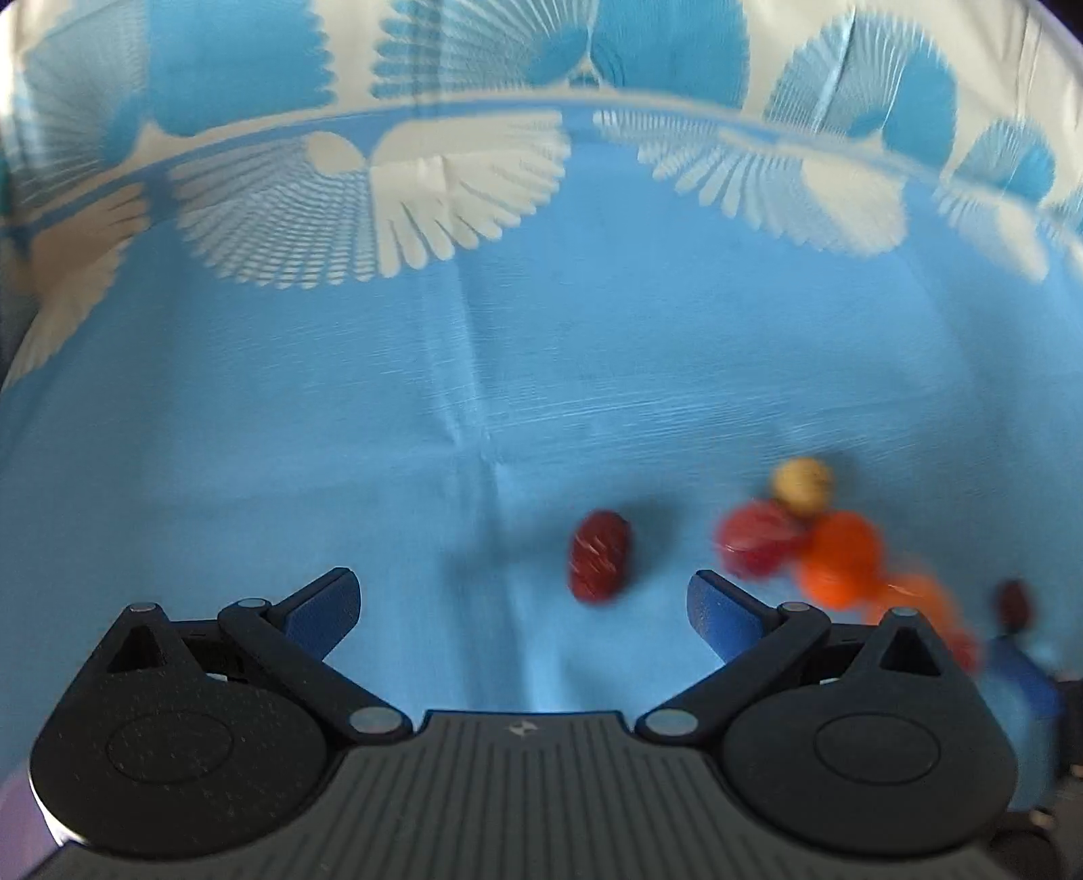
If something were placed exactly halfway between the tiny yellow fruit seen at (803, 484) and the wrinkled red date seen at (603, 536), would it appear to the left of the tiny yellow fruit seen at (803, 484)?
A) no
B) yes

B) yes

If this photo were flipped left to right, would the wrinkled red date seen at (603, 536) appear to the left or right of the tiny yellow fruit seen at (803, 484)?
A) right
B) left

A) right

